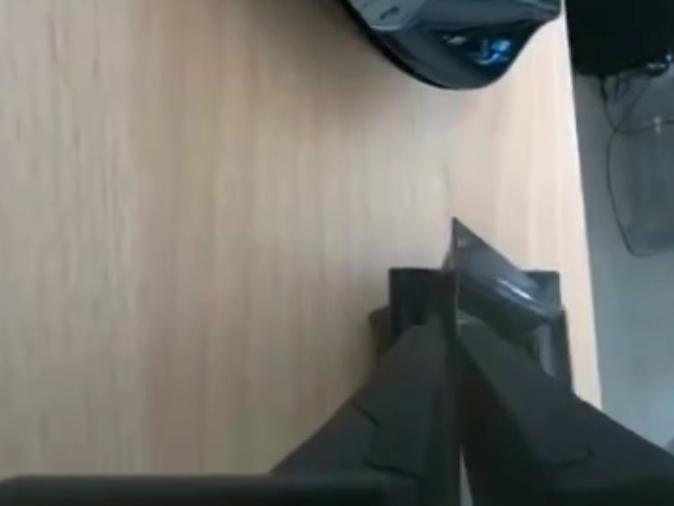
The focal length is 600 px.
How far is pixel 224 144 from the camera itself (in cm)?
12.1

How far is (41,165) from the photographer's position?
10.0 centimetres

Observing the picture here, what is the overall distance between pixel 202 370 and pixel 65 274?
2.9 cm

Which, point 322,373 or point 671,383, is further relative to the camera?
point 671,383

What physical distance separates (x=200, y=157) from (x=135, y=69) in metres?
0.02

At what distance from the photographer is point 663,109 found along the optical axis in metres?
2.45

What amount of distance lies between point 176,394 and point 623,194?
8.336 ft

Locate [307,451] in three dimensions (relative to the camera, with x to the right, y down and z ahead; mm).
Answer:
(-3, 21, 63)

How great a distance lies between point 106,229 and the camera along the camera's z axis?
105 mm

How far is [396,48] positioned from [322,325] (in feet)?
0.20

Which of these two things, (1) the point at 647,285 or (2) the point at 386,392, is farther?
(1) the point at 647,285

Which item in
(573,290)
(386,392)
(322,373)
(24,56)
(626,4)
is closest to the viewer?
(386,392)

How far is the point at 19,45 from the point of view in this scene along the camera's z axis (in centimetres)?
9.9

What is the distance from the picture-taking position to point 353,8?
0.380 ft

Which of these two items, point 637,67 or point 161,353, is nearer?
point 161,353

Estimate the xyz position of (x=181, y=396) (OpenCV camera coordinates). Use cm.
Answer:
(-2.7, 2.6, 11.0)

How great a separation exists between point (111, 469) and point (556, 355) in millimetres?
92

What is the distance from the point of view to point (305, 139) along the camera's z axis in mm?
134

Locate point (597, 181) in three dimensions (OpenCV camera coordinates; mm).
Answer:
(999, -272, 2209)

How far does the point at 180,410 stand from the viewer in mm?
110

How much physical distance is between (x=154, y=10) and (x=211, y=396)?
0.07m

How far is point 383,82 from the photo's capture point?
0.15 m

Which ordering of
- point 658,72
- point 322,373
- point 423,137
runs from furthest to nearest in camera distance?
point 658,72 → point 423,137 → point 322,373
